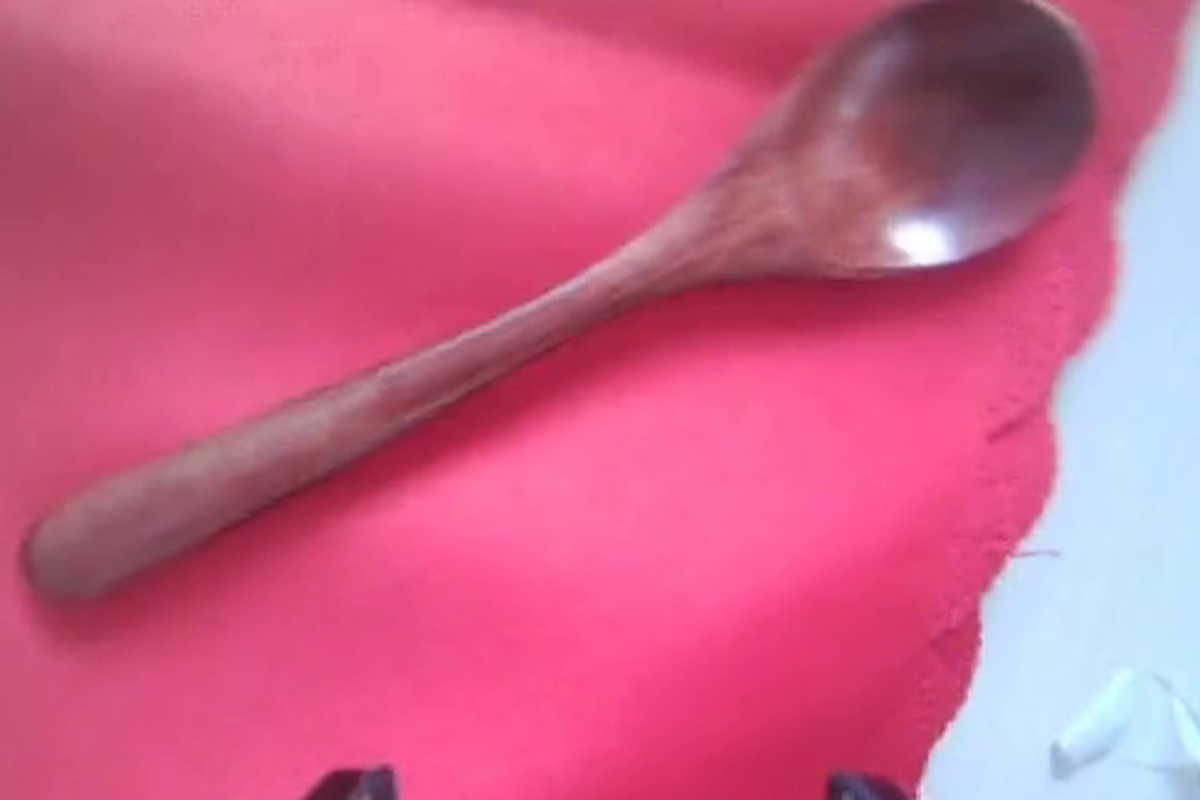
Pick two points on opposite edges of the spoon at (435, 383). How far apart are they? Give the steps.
True size ≈ 18.8 cm
Edge pixels: (30, 586), (1088, 57)
Size in pixels = √((1088 - 30)² + (586 - 57)²) = 1183 px
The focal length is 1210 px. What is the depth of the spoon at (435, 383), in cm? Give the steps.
Depth = focal length · true size / size in pixels = 1210 · 18.8 / 1183 = 19.2 cm
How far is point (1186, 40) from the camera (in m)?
0.21
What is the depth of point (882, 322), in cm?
20.9
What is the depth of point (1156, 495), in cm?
23.4
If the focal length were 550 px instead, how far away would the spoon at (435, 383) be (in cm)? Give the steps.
Depth = focal length · true size / size in pixels = 550 · 18.8 / 1183 = 8.7 cm
